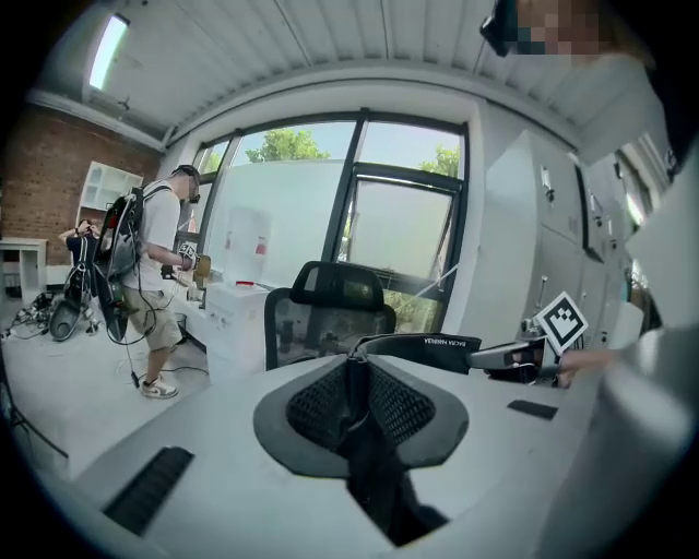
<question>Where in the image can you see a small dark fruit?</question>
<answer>There isn't a small dark fruit in this view.</answer>
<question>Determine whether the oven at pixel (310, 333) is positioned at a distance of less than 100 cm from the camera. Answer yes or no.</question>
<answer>No oven in view, so I can't say.</answer>
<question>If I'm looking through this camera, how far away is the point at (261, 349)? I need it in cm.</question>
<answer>100.0 cm from the camera.</answer>
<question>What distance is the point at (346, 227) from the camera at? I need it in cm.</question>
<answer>It's 132.1 cm away.</answer>
